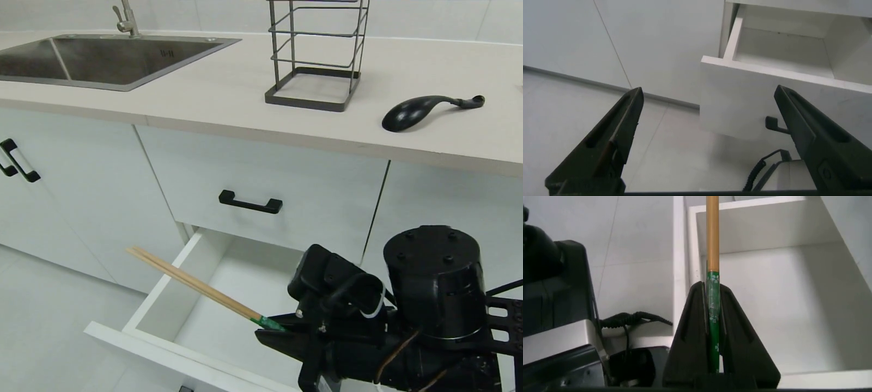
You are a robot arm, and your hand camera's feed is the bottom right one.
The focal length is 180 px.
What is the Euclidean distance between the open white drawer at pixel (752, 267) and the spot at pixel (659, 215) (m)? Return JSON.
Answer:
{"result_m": 0.864}
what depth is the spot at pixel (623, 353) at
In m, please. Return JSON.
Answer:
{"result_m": 0.549}
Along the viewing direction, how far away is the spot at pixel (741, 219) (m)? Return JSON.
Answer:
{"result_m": 0.359}
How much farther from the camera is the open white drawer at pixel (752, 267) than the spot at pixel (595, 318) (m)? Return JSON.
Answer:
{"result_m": 0.086}
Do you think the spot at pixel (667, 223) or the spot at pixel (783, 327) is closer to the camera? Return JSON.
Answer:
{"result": "spot at pixel (783, 327)"}
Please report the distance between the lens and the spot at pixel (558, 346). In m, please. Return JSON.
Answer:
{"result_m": 0.300}
